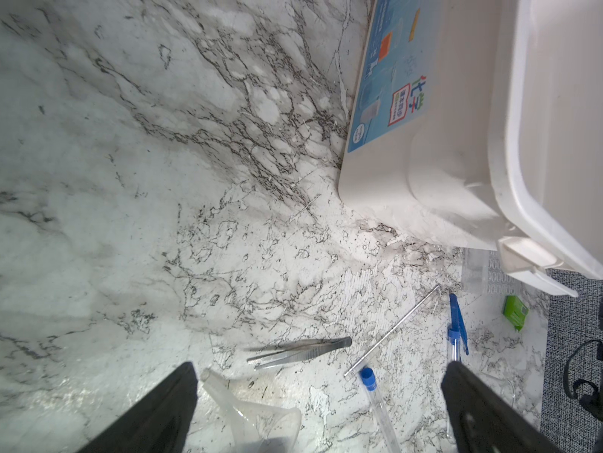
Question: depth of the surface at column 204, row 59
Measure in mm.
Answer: I'd estimate 215mm.

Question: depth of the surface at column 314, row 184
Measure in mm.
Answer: I'd estimate 263mm.

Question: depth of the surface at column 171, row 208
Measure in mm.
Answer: I'd estimate 200mm.

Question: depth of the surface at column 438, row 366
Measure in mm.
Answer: I'd estimate 360mm.

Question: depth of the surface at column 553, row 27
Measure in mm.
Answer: I'd estimate 297mm.

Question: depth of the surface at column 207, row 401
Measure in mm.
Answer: I'd estimate 206mm.

